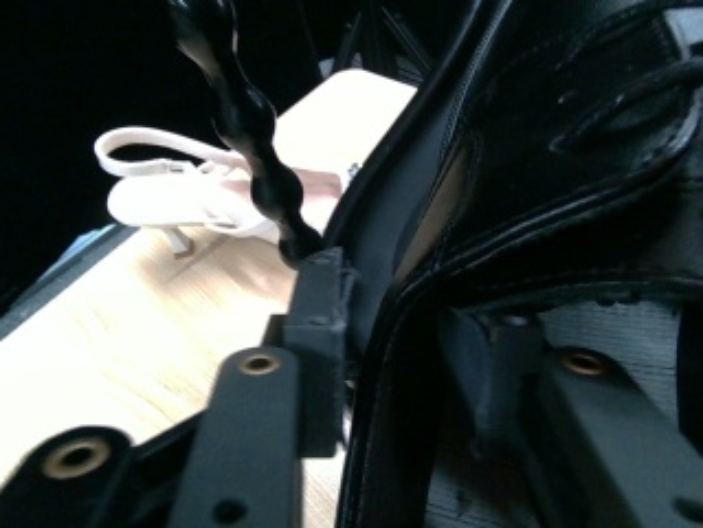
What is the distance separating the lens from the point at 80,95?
0.92 meters

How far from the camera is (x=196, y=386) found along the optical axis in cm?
31.0

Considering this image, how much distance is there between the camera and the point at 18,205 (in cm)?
94.2

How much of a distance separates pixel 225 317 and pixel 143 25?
2.733 ft

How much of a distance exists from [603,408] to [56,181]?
43.98 inches

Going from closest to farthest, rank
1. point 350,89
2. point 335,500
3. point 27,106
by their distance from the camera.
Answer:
point 335,500 → point 350,89 → point 27,106

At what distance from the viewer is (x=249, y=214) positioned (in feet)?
1.03

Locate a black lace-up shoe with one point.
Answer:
(605,166)

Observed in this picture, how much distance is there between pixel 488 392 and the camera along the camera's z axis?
3.13 inches

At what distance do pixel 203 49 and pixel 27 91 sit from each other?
38.48 inches

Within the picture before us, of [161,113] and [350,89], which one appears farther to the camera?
[161,113]

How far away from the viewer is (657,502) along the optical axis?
0.163 feet

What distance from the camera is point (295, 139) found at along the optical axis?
44.3 cm

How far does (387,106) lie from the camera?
44.7cm

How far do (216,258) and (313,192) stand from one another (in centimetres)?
9.4

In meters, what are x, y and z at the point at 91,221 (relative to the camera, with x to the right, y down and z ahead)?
(-0.577, -0.095, 1.056)

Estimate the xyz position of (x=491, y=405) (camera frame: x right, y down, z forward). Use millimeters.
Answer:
(23, 24, 80)

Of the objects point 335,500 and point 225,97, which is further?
point 335,500
